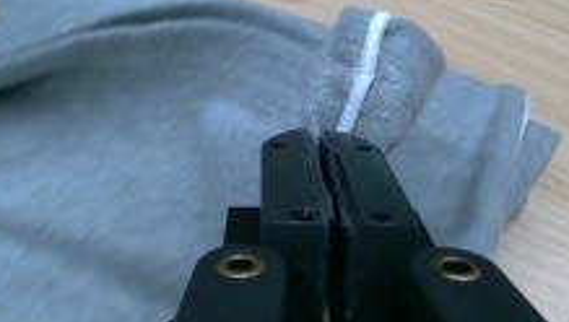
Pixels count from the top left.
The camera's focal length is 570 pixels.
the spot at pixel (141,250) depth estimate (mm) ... 163
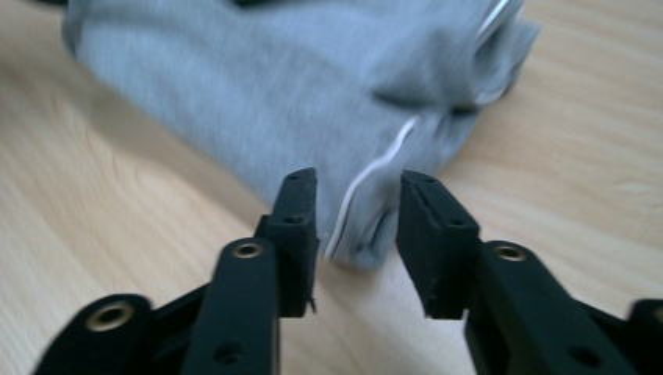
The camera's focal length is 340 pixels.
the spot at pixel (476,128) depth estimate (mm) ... 193
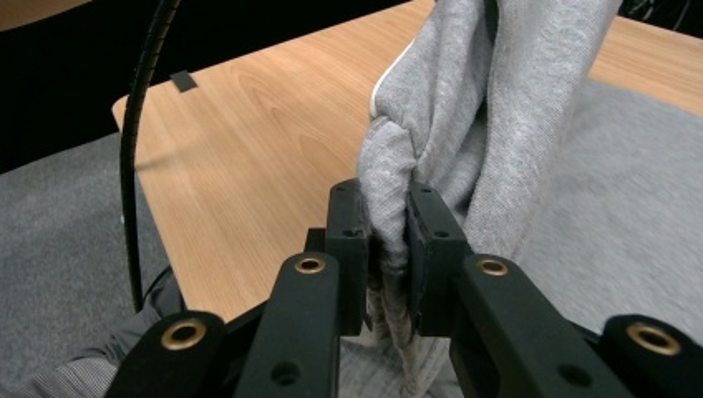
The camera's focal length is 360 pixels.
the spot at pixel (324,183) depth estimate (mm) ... 290
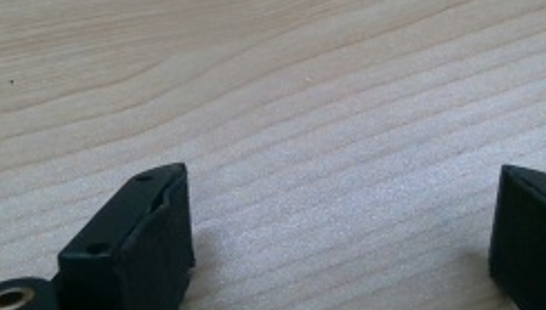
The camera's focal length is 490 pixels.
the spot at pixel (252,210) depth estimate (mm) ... 114
